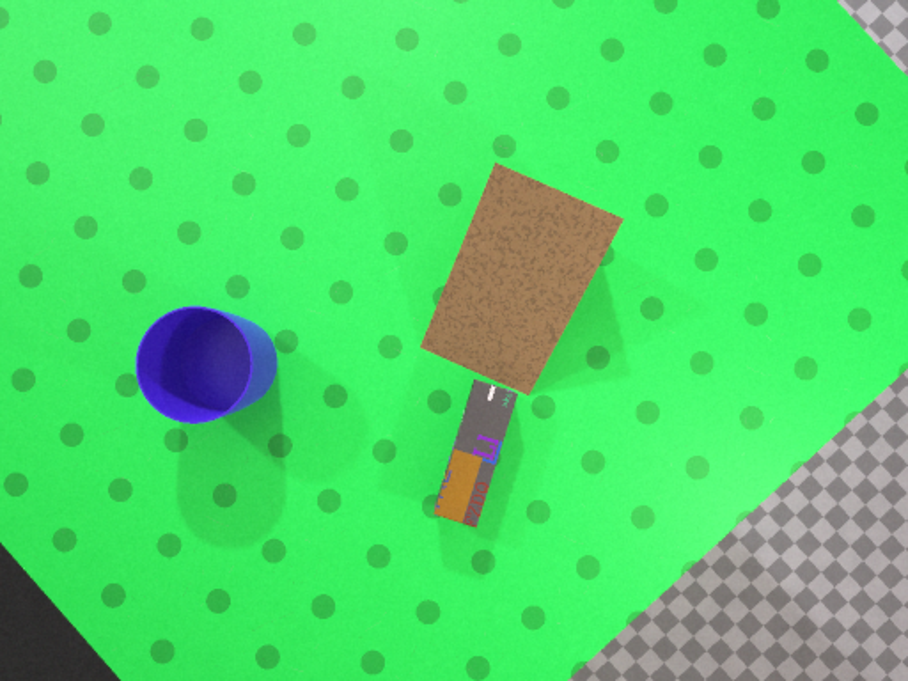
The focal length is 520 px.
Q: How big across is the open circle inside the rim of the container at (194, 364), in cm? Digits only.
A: 7.0
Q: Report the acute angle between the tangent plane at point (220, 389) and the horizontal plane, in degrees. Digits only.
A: 0
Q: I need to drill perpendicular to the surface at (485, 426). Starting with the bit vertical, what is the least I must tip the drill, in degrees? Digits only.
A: 0
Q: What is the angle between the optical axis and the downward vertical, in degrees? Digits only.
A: 1
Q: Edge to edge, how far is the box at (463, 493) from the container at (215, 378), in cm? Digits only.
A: 13.5
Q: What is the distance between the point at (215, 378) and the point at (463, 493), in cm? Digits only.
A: 19.2
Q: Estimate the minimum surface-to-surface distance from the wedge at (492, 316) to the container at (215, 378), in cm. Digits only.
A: 10.3
